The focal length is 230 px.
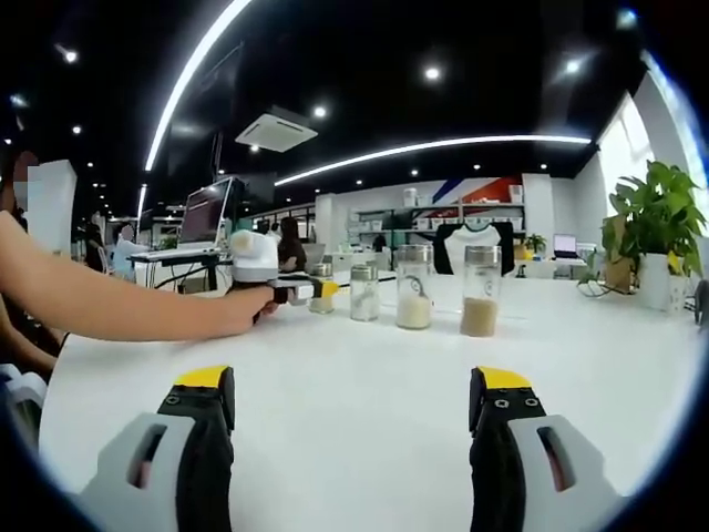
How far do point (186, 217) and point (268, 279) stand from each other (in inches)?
29.70

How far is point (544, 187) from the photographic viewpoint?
3432 millimetres

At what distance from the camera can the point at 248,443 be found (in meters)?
0.104

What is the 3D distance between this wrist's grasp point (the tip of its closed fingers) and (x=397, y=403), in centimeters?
6.2

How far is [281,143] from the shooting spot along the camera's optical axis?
312.4 centimetres

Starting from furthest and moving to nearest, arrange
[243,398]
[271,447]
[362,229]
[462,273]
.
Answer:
[362,229] > [462,273] > [243,398] > [271,447]

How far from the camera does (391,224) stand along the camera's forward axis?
3821 millimetres

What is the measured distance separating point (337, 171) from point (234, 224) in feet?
13.522

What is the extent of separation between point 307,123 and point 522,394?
3.438 metres

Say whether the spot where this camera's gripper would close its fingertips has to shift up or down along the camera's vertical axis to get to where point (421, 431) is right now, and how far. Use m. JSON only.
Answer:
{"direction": "down", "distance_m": 0.054}

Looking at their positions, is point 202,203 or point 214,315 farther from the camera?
point 202,203

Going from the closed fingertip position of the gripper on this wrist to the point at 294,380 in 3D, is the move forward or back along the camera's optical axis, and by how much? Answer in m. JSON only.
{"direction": "forward", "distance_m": 0.063}

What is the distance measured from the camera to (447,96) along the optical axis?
2.326 m

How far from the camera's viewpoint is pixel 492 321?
27.1 centimetres

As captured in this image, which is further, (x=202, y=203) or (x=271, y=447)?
(x=202, y=203)

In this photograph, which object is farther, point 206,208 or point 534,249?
point 534,249

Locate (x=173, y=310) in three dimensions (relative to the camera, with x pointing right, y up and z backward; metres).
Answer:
(-0.214, -0.053, -0.215)

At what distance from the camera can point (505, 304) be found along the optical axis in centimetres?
42.6

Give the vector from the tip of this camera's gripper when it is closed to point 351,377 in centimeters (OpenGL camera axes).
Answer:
(-1.2, -4.8, -7.2)

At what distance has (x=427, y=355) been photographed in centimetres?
23.9

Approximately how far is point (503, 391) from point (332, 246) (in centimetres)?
570.3

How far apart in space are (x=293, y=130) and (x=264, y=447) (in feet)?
11.096

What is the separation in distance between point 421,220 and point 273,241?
5207 millimetres

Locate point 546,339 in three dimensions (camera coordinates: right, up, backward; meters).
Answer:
(0.262, -0.099, -0.223)

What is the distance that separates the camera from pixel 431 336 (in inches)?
11.61

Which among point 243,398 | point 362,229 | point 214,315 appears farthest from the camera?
point 362,229

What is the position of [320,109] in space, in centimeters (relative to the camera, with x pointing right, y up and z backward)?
(-40.0, 196.2, -242.6)
